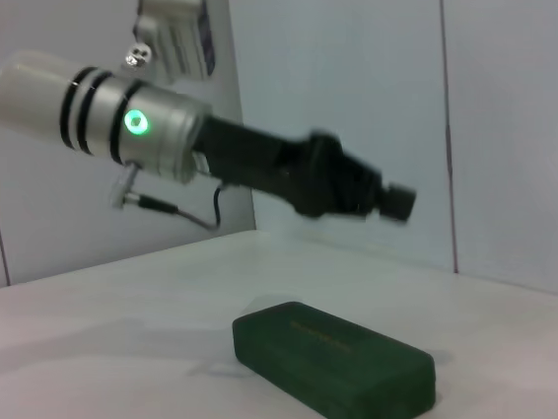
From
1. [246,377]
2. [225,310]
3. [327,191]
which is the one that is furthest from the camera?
[225,310]

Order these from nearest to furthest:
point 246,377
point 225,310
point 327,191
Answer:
point 327,191
point 246,377
point 225,310

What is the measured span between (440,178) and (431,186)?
1.6 centimetres

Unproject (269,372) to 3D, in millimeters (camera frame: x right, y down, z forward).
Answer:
(-7, 116, 425)

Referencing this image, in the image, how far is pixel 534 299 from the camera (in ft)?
1.778

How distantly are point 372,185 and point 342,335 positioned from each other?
0.378 ft

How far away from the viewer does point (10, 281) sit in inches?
29.91

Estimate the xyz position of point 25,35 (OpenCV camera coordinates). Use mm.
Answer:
(-316, -216, 747)

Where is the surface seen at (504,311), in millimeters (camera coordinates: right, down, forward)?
(195, 88, 521)

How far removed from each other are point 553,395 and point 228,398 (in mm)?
210

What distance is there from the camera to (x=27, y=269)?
0.773 meters

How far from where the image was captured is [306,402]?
38.9cm

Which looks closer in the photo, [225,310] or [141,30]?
[141,30]

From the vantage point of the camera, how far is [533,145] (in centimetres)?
53.0

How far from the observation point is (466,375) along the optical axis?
0.416m

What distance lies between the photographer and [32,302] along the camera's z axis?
667mm

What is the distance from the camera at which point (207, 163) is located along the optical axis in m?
0.363

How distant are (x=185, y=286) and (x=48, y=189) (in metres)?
0.249

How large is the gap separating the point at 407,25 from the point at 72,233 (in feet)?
1.645

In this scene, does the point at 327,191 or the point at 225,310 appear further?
the point at 225,310

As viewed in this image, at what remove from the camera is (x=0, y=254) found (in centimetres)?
75.2

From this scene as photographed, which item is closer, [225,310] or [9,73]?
[9,73]

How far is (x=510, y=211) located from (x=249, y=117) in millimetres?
463
